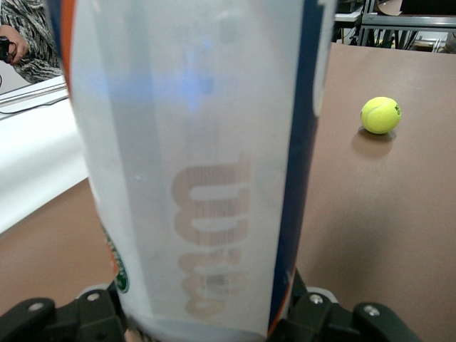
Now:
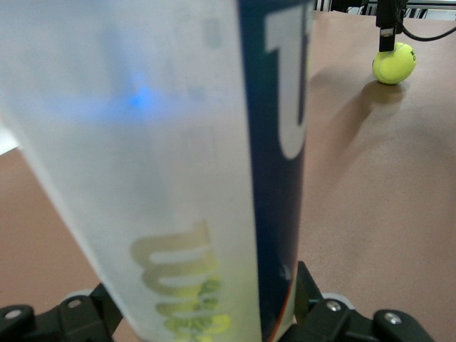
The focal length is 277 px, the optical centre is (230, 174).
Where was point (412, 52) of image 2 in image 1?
[396, 107]
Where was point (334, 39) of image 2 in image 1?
[326, 77]
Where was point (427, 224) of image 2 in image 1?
[407, 298]
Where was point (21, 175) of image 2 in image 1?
[39, 245]
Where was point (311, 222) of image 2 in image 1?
hidden
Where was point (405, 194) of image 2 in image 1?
[388, 263]
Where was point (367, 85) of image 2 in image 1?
[356, 134]
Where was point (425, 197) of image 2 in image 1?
[405, 267]
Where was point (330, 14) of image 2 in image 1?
hidden
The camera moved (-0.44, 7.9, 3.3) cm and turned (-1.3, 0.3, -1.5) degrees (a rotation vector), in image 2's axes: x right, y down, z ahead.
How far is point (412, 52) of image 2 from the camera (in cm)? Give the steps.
Match in image 1: (396, 107)
Lens distortion: small
Corrected for the turn = (396, 107) rotated by (1.3, -0.3, 1.5) degrees = (397, 105)
Shift in y = 105 - 52 = 53 px
Pixels from centre = 105 - 174 = -69 px
Depth = (focal length * move down - pixels from centre * move ahead) / shift = (277 * 7.9 - (-69) * 3.3) / 53 = (2188.3 - (-227.7)) / 53 = 2416 / 53 = 45.6 cm
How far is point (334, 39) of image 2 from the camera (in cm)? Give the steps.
Match in image 1: (326, 77)
Lens distortion: small
Corrected for the turn = (326, 77) rotated by (1.3, -0.3, 1.5) degrees = (328, 73)
Shift in y = 73 - 39 = 34 px
Pixels from centre = 73 - 174 = -101 px
Depth = (focal length * move down - pixels from centre * move ahead) / shift = (277 * 7.9 - (-101) * 3.3) / 34 = (2188.3 - (-333.3)) / 34 = 2521.6 / 34 = 74.2 cm
